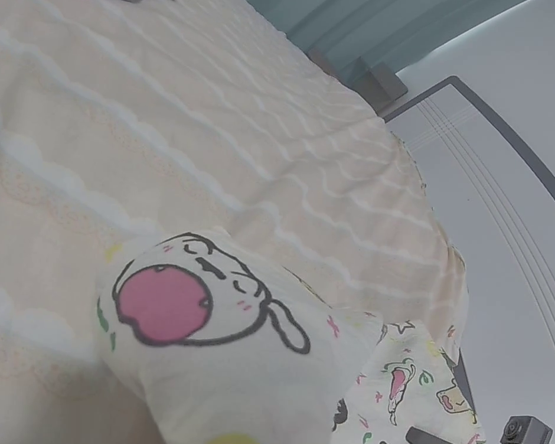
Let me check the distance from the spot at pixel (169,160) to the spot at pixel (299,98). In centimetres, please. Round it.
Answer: 47 cm
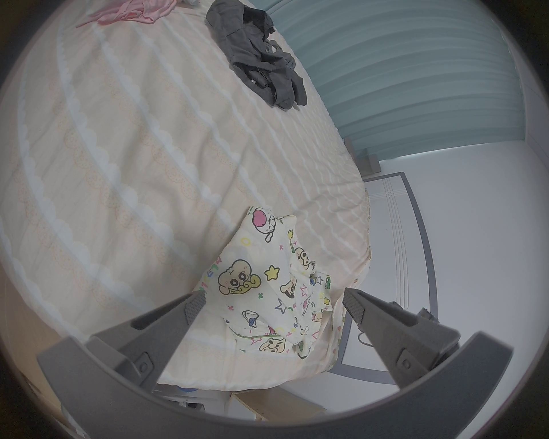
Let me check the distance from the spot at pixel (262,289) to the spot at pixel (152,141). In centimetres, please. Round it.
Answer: 23 cm
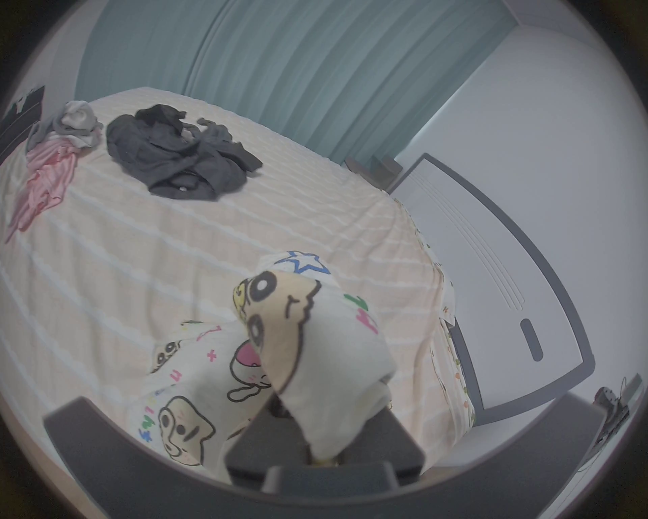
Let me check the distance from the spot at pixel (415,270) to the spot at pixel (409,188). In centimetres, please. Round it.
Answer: 85 cm
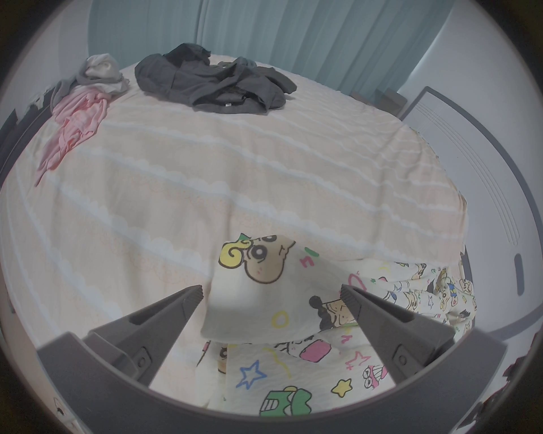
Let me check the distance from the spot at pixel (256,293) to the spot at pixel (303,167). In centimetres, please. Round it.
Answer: 19 cm
